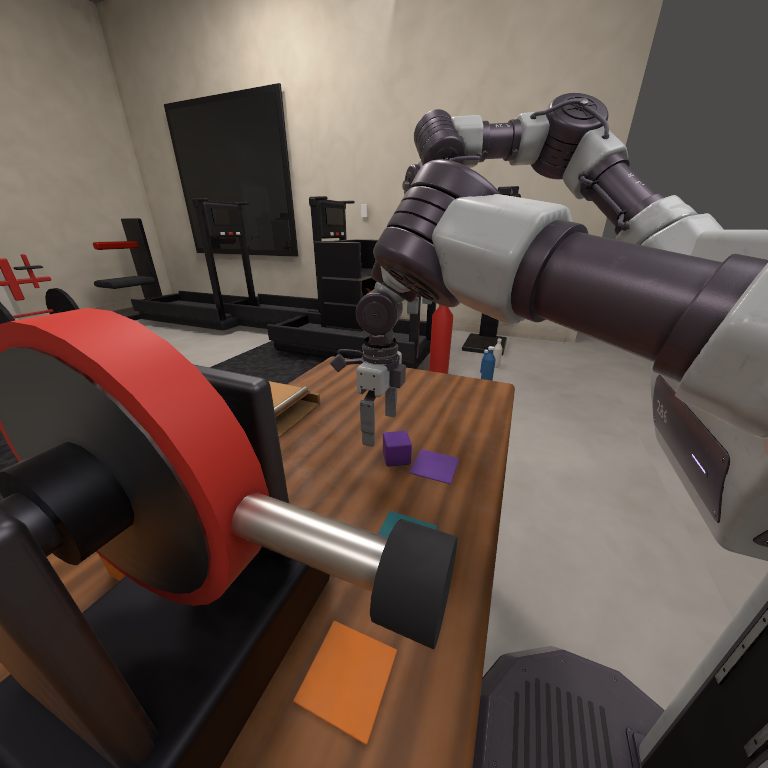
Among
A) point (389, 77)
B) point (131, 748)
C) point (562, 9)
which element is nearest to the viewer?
point (131, 748)

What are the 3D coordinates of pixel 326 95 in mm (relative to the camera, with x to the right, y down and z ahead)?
(-677, -3396, 3882)

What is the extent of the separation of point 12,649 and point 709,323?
1.285 feet

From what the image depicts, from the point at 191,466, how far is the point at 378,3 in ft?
16.616

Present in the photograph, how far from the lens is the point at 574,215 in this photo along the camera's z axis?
344.6 cm

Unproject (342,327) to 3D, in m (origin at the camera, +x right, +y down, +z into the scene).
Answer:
(-0.452, -0.616, 3.595)

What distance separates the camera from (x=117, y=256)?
17.201 ft

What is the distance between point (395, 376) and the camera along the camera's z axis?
584 mm

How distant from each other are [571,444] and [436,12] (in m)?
4.235

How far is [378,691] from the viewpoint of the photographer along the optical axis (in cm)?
32.8

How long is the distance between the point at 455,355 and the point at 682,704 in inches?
121.22

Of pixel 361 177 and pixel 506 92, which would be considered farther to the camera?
pixel 361 177

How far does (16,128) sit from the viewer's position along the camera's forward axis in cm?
403.1

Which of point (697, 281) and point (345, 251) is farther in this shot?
point (345, 251)

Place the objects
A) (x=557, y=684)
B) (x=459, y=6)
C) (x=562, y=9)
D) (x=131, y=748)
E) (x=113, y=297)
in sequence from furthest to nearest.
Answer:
(x=113, y=297) → (x=459, y=6) → (x=562, y=9) → (x=557, y=684) → (x=131, y=748)

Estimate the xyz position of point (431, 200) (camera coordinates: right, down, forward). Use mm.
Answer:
(38, -147, 264)

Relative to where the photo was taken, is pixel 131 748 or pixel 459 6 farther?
pixel 459 6

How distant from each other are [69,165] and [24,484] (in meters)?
6.724

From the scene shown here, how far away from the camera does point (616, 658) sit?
103.5 centimetres

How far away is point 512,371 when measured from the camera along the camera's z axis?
3118 millimetres

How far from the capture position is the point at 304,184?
4.401m

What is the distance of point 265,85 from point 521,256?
543.0cm

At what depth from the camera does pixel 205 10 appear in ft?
13.179
